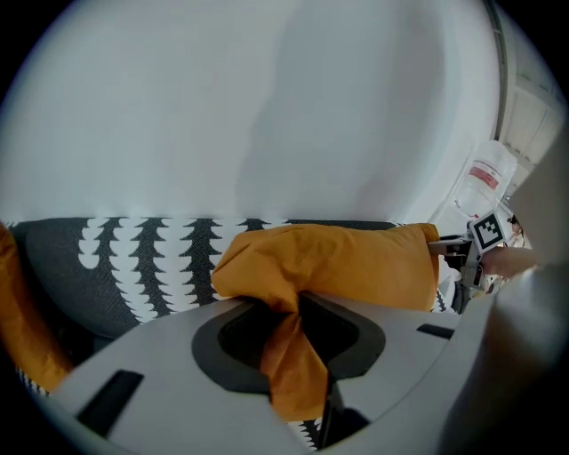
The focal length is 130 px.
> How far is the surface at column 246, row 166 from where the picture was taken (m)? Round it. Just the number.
0.15
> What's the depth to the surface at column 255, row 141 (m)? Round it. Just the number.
0.13
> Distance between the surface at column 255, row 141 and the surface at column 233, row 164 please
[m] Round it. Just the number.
0.04
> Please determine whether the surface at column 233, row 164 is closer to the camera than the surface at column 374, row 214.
Yes.
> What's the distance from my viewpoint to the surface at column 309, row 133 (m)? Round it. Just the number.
0.15
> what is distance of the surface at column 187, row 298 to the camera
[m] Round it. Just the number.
0.14
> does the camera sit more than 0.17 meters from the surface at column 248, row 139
No.
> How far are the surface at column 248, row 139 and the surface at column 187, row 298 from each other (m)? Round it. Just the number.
0.20
